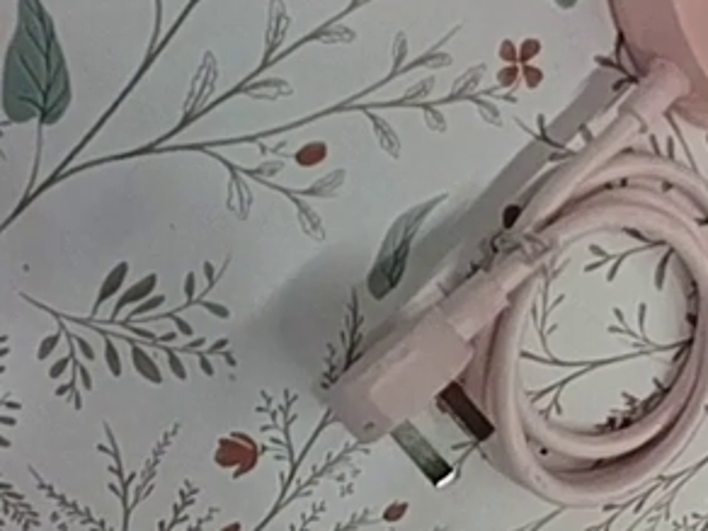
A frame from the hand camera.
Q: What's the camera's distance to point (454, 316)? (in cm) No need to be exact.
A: It's roughly 19 cm from the lens.
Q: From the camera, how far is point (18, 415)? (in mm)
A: It's 196 mm away.
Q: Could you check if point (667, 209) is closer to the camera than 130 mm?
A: nope
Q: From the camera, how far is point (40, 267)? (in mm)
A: Somewhere near 191 mm.
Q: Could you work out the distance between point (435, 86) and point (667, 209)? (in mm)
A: Roughly 79 mm in a straight line.
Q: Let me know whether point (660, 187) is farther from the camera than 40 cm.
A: nope
